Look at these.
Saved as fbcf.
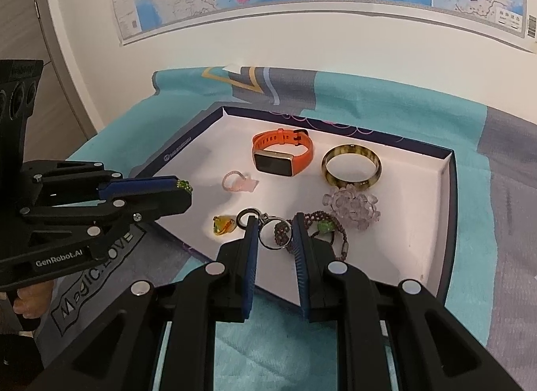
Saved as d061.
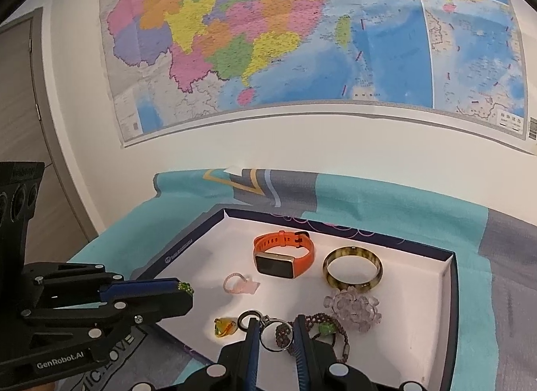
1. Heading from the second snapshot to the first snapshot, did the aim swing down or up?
down
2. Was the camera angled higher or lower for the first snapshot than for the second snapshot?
lower
